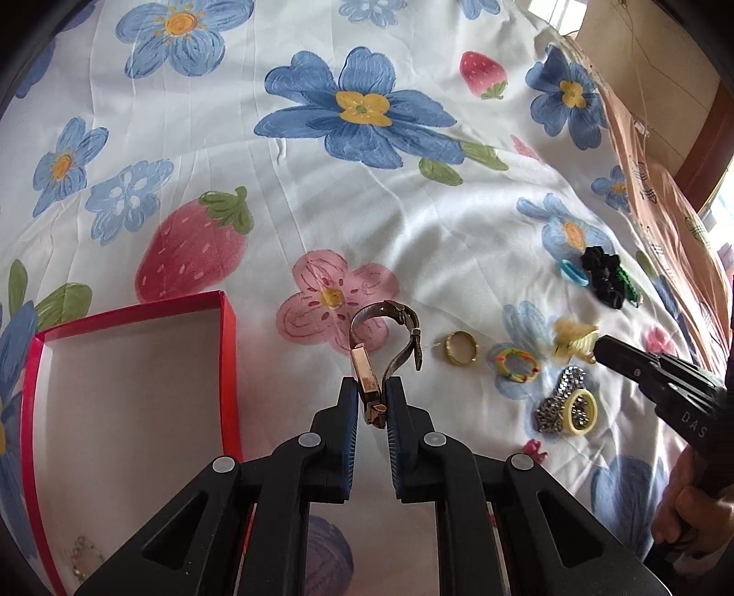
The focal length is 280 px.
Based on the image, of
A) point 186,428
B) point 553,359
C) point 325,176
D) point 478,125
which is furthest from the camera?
point 478,125

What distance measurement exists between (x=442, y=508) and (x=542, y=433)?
13.6 centimetres

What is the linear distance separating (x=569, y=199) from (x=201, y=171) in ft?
1.692

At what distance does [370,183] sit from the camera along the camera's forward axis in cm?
23.9

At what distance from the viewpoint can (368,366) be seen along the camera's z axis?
123mm

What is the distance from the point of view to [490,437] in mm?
146

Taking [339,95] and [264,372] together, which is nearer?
[264,372]

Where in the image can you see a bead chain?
(85, 557)

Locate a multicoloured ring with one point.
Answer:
(519, 365)

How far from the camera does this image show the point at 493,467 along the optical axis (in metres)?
0.069

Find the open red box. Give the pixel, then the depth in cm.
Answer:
(227, 321), 14.1 cm

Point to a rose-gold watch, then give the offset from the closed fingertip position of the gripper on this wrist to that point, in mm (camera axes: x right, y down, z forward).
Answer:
[365,372], offset (-2, -10, -10)

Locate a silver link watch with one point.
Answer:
[562,404]

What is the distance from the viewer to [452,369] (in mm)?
167

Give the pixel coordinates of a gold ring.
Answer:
[461, 347]

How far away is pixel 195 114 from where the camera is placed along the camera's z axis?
236 mm

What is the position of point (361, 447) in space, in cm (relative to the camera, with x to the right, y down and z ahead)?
(-0.5, 7.0, 13.7)

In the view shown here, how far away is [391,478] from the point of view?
0.424 ft

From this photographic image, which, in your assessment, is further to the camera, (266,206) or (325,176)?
(325,176)

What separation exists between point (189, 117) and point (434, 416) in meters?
0.406

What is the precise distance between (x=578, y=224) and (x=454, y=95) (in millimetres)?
310

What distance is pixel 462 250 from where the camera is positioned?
0.708 ft

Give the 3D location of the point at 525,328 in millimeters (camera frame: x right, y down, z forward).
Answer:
(117, 11, 192)
